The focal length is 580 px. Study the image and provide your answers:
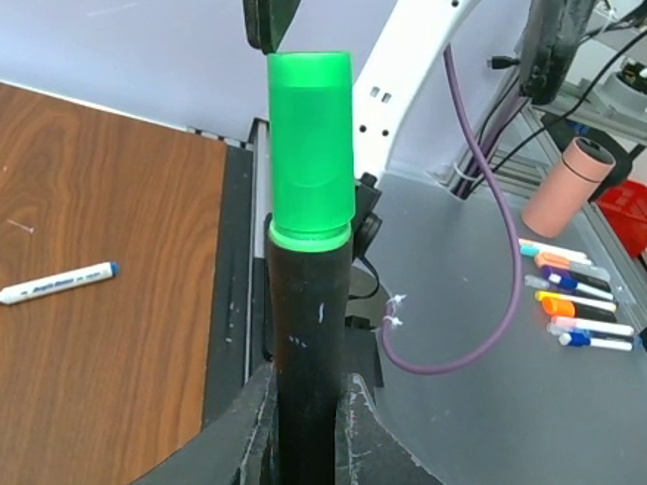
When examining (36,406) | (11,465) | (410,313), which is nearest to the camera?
(11,465)

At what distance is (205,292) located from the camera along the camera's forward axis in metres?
0.539

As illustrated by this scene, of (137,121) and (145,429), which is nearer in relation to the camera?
(145,429)

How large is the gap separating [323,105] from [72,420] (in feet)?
1.257

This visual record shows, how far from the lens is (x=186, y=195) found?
0.635m

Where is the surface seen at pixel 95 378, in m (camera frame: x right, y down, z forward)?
(-0.173, 0.103, 0.434)

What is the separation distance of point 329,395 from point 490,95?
724 millimetres

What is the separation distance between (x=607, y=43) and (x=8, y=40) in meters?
0.734

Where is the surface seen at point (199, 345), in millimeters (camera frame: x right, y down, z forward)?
(-106, 88, 490)

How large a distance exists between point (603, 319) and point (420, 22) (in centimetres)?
46.4

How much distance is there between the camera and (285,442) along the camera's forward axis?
12.3 cm

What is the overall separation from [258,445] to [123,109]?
0.743 m

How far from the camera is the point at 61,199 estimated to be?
56.5 centimetres

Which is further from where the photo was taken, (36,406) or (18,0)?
(18,0)

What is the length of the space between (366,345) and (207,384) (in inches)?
6.28

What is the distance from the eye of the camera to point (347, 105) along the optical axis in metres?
0.103

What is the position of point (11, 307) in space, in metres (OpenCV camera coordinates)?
(-0.246, 0.051, 0.456)

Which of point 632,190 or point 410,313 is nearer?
point 410,313

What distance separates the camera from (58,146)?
0.621m

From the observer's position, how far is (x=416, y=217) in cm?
74.8

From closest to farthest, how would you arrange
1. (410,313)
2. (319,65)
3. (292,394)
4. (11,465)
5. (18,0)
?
(319,65)
(292,394)
(11,465)
(410,313)
(18,0)

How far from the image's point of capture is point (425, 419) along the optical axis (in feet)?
1.657

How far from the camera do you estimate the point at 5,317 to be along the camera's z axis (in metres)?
0.447
